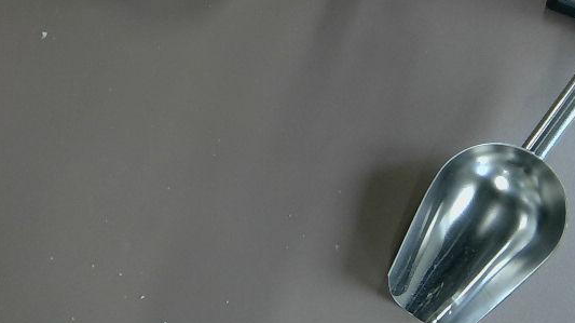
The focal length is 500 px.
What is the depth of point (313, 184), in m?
0.399
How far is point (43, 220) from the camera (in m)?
0.390
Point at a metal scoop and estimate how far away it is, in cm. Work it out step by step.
Pixel: (487, 225)
Opposite edges: (456, 156), (565, 211)
Size in pixels = √((565 - 456)² + (211 - 156)²) = 122 px
Physical size ≈ 8.4 cm
Depth = focal length · physical size / size in pixels = 500 · 8.4 / 122 = 34.4 cm
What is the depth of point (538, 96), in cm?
41.6
